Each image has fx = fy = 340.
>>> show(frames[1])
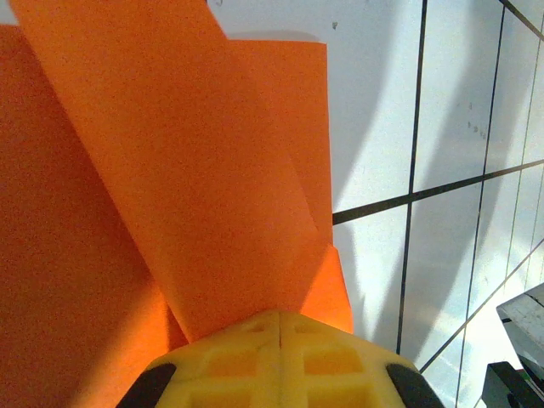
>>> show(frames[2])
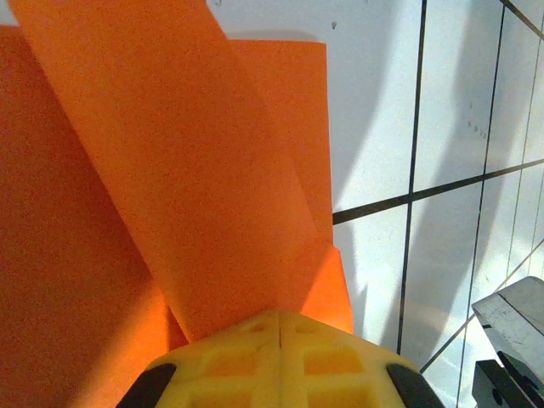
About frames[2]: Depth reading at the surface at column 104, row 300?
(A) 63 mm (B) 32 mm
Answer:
A
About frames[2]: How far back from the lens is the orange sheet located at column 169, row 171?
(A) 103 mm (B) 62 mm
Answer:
B
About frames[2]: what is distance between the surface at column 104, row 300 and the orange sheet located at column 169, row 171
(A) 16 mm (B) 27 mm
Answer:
B
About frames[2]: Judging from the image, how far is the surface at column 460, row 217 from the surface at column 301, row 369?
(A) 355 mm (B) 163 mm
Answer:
B
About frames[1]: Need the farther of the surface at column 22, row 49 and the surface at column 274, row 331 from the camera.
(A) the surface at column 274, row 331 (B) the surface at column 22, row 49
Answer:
A
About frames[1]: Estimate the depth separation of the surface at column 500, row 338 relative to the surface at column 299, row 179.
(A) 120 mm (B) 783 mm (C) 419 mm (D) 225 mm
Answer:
D
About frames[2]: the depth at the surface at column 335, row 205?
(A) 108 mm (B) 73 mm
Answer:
A
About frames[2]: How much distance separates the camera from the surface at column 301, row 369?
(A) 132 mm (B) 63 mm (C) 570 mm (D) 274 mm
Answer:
B
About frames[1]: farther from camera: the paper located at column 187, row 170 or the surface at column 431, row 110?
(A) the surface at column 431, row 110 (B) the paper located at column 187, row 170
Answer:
A
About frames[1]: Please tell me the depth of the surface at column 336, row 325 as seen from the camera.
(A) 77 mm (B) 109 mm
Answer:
B
